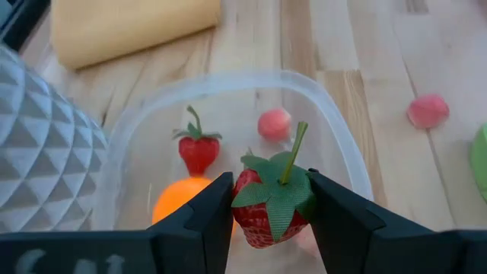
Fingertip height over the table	9 cm.
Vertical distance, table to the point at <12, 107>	11 cm.
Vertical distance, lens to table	20 cm.
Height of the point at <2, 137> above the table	11 cm.
